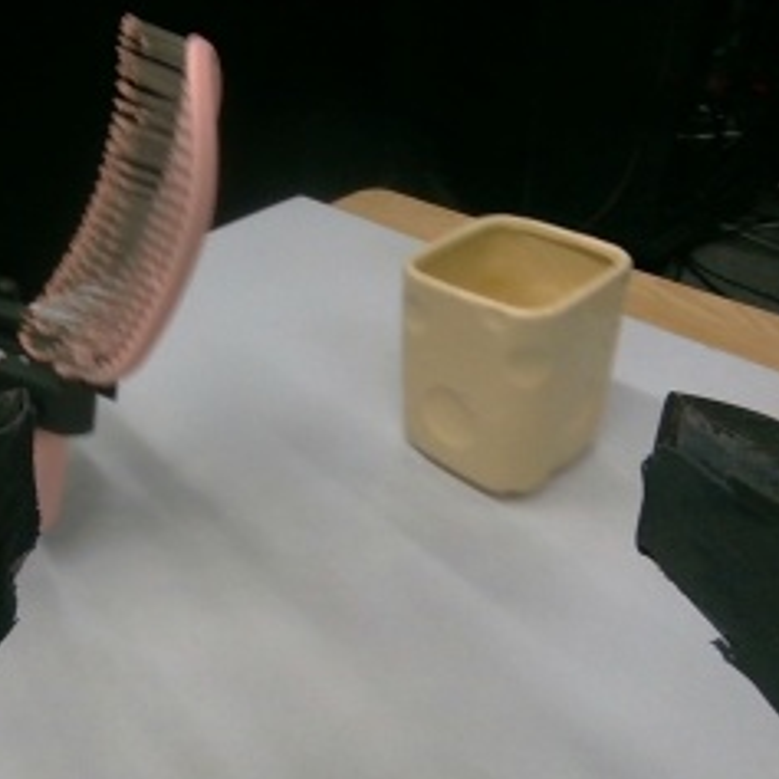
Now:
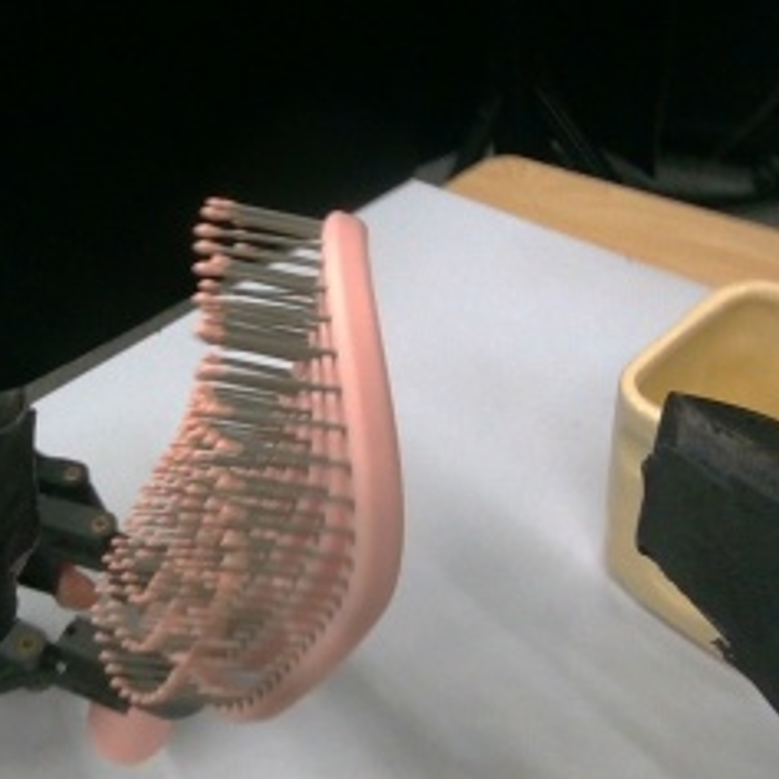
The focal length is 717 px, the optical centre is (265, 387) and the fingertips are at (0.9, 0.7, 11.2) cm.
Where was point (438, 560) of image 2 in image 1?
[284, 435]
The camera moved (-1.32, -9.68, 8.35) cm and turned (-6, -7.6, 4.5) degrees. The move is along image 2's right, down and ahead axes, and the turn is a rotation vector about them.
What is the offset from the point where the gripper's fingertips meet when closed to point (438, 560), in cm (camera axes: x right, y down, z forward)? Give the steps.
Match in image 1: (284, 435)
Lens distortion: small
Without the rotation = (284, 435) rotated by (6, 7.6, -4.5) degrees = (381, 354)
Disparity in y = 354 - 560 = -206 px
Pixels from centre = 354 - 387 = -33 px
Depth = (focal length * move down - pixels from centre * move ahead) / disparity = (717 * (-9.68) - (-33) * 8.35) / (-206) = (-6940.56 - (-275.55)) / (-206) = -6665.01 / (-206) = 32.4 cm
Right of the camera = (x - centre x) * depth / focal length = (438 - 265) * 32.4 / 717 = 7.8 cm
Down from the camera = (y - centre y) * depth / focal length = (560 - 387) * 32.4 / 717 = 7.8 cm
Offset = (right, down, depth) - fingertips = (7.8, 7.8, 32.4) - (0.9, 0.7, 11.2) = (6.9, 7.1, 21.2) cm
Between the fingers? no
